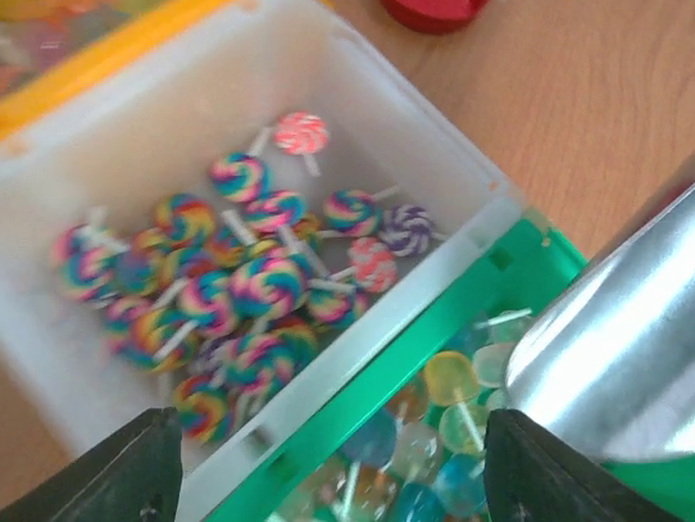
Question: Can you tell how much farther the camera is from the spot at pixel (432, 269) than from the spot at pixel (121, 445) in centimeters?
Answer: About 7.9 centimetres

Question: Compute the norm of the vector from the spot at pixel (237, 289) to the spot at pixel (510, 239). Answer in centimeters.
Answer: About 10.3 centimetres

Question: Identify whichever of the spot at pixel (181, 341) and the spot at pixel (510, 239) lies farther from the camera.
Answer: The spot at pixel (181, 341)

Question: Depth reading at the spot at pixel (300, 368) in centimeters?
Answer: About 19.3 centimetres

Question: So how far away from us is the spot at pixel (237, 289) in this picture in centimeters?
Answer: About 19.6 centimetres

